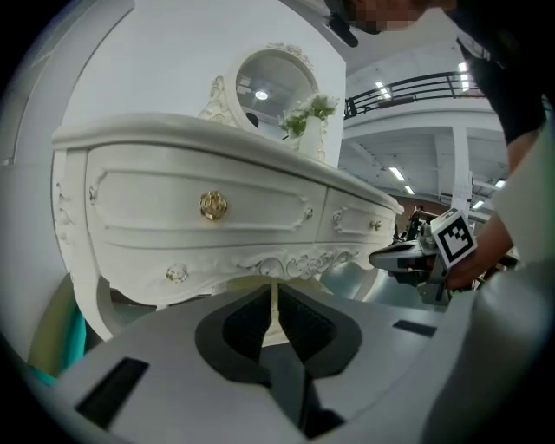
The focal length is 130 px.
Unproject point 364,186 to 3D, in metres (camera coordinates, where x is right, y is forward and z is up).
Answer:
(0.186, 0.240, 0.076)

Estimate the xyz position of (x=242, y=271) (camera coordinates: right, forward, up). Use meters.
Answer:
(-0.050, 0.182, -0.072)

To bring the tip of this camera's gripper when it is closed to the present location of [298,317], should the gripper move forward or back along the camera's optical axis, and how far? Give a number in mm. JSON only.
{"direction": "back", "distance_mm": 32}

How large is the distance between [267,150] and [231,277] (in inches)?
7.03

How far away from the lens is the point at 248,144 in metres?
0.134

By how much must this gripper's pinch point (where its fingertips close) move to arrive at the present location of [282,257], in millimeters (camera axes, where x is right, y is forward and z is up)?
(2, 100, -2)

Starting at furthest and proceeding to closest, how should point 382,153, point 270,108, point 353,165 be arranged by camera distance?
point 353,165, point 382,153, point 270,108

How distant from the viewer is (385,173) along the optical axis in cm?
325.7

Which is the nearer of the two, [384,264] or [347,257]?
[384,264]

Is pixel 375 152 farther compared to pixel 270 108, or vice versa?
pixel 375 152

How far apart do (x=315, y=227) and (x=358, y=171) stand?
4.805 metres

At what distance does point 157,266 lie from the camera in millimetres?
122

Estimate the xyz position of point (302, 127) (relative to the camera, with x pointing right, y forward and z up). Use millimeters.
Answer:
(119, 517, 436)

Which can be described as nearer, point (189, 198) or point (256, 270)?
point (189, 198)

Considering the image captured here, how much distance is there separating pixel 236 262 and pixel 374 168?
4590 mm

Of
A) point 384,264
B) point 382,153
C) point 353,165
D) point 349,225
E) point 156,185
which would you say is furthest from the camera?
point 353,165

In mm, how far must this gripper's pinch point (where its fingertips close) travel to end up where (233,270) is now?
96

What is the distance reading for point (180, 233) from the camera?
0.428 feet

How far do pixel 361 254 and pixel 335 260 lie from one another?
106mm

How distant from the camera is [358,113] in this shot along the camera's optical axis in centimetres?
205.1

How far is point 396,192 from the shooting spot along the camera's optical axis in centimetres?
418.5

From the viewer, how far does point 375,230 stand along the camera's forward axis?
0.324 meters

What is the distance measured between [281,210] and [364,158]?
3877mm

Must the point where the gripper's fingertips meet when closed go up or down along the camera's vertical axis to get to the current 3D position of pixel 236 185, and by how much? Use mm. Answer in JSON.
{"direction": "up", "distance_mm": 98}

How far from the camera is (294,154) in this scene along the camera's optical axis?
0.529ft

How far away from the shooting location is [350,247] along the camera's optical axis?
29.9 cm

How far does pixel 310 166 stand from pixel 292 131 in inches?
19.81
